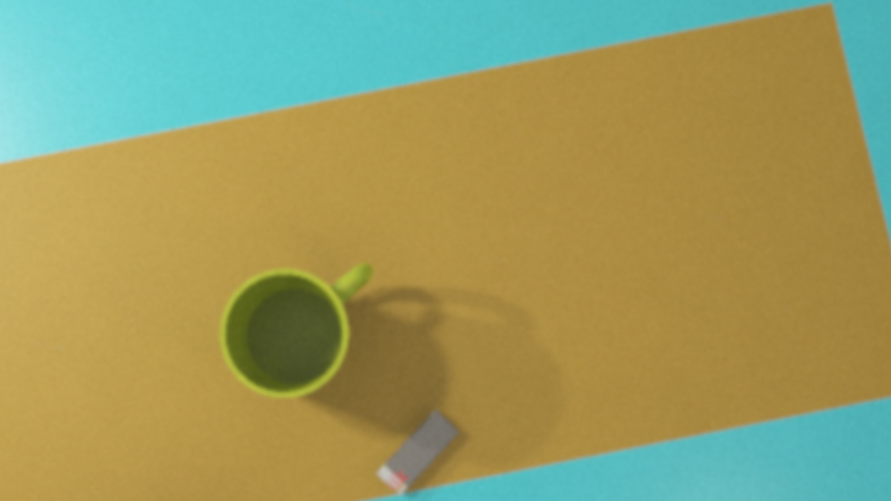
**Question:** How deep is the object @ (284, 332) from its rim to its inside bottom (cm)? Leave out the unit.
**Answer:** 9.1

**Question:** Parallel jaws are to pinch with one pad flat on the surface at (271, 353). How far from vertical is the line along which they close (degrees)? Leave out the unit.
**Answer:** 0

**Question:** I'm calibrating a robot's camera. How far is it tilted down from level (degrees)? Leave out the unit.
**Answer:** 83

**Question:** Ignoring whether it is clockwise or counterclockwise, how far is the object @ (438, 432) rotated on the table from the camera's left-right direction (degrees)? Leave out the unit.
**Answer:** 47

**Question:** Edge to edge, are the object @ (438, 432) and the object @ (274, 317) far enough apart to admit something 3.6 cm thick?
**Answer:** Yes.

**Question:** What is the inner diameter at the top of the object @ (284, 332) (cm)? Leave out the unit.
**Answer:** 7.0

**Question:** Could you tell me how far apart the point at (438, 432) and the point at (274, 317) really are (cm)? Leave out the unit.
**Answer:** 13.3

